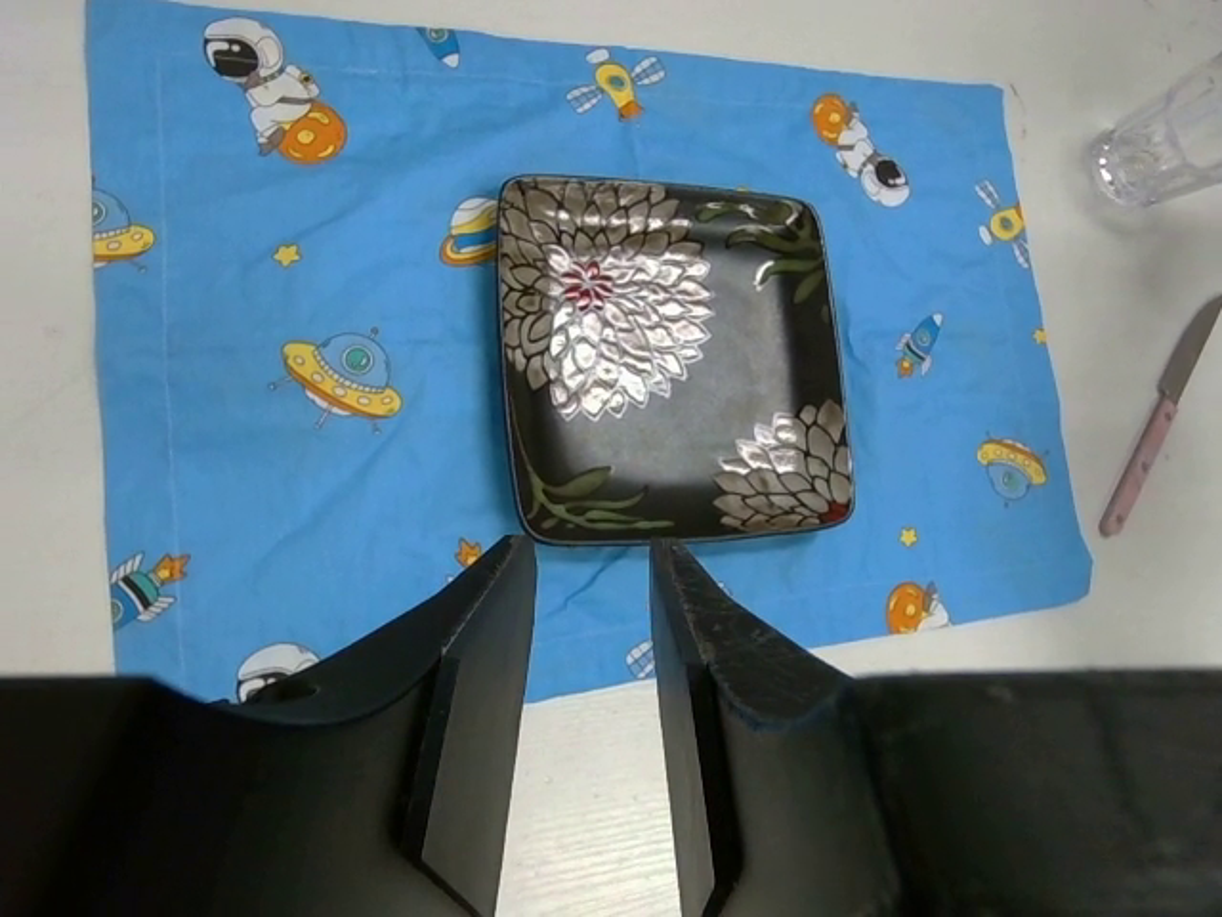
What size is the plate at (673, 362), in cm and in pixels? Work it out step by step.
Physical size ≈ 19.3 cm
Edge pixels: (659, 183), (686, 537)
Size in the image = √((686 - 659)² + (537 - 183)²) = 355 px
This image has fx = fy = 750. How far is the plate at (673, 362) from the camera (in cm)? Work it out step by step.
Depth = focal length · physical size / size in the image = 750 · 19.3 / 355 = 40.8 cm
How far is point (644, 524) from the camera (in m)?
0.379
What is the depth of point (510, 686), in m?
0.128
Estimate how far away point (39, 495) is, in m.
0.319
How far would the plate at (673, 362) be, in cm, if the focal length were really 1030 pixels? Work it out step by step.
Depth = focal length · physical size / size in the image = 1030 · 19.3 / 355 = 56.0 cm
